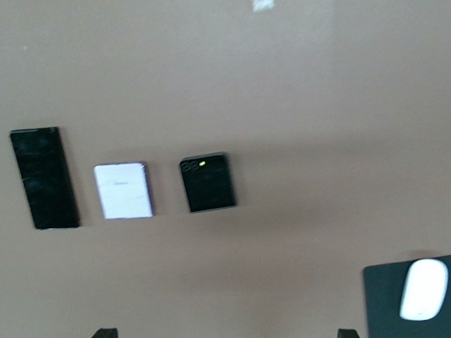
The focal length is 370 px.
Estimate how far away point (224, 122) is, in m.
0.522
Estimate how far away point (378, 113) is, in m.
0.508
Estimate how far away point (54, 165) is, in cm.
54.2
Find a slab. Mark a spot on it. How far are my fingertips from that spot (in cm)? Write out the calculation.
Where the fingertips would meet: pixel (228, 337), depth ≈ 16.4 cm
Slab: pixel (44, 178), depth ≈ 54.9 cm
Forward = object depth - fingertip depth = 54.9 - 16.4 = 38.5 cm
Right of the fingertips ≈ -30.0 cm
Down from the fingertips ≈ -9.2 cm
Straight-line distance = √(forward² + right² + down²) = √(38.5² + (-30.0)² + (-9.2)²) = 49.7 cm
